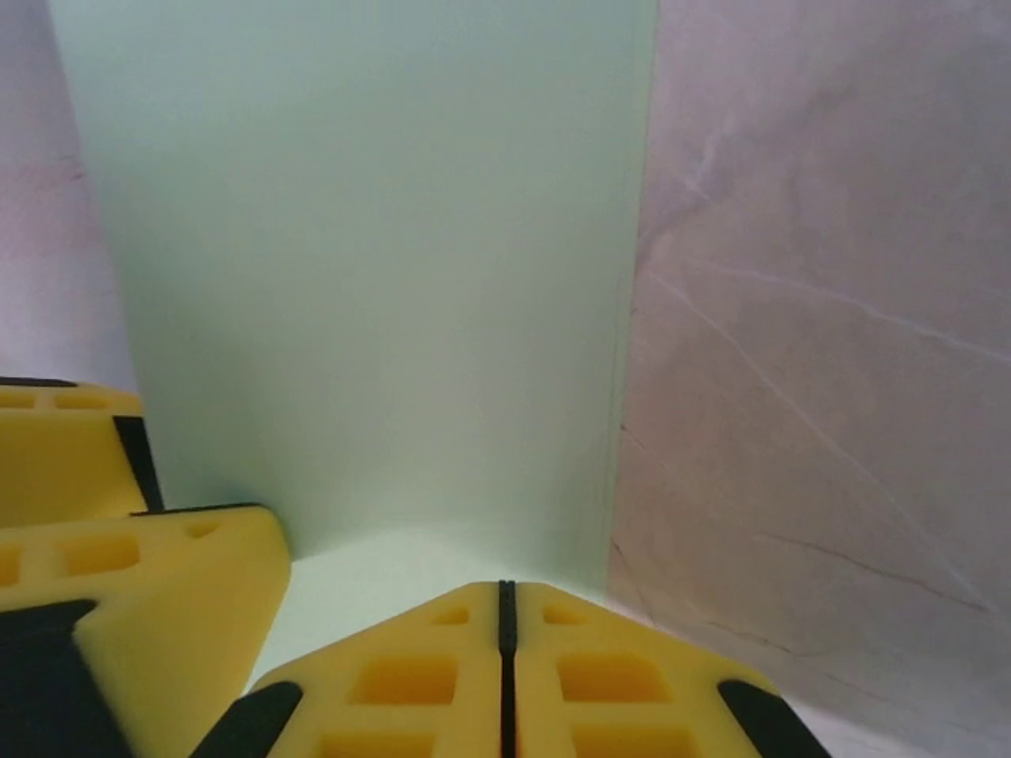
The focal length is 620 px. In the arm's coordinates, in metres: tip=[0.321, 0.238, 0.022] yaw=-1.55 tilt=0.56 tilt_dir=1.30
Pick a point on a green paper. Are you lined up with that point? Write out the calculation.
Green paper: pixel (370, 201)
Going straight down, the gripper lands at: (541, 578)
Error right in the image ≈ -0.027 m
Error up in the image ≈ 0.060 m
Image right, in the arm's axes = (cos(yaw), sin(yaw)) = (cos(-1.55), sin(-1.55)) = (0.021, -1.000)
Image up, in the arm's axes = (-sin(yaw), cos(yaw)) = (1.000, 0.021)
Move = error right × image right + error up × image up = -0.027 × (0.021, -1.000) + 0.060 × (1.000, 0.021) = (0.059, 0.028) m
New position = tip + move = (0.321, 0.238) + (0.059, 0.028) = (0.380, 0.266) m
Distance to move = √(0.059² + 0.028²) = 0.065 m
Lined up (within 0.02 m)? 0.065 ≥ 0.02, so no
